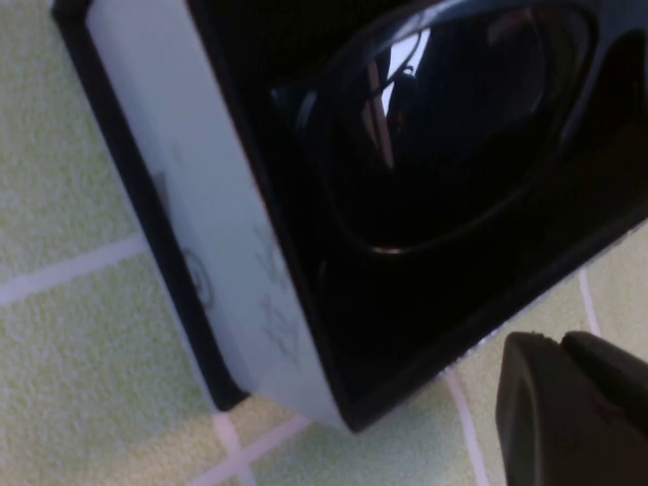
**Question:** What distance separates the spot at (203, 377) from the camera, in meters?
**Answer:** 0.11 meters

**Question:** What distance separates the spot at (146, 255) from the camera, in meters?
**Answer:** 0.10 meters

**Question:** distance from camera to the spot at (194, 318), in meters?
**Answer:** 0.11 meters

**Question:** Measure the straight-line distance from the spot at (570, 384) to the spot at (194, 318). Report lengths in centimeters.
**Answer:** 6 centimeters

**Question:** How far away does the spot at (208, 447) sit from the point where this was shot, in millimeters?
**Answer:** 108 millimeters

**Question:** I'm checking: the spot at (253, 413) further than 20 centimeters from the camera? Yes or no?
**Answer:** no

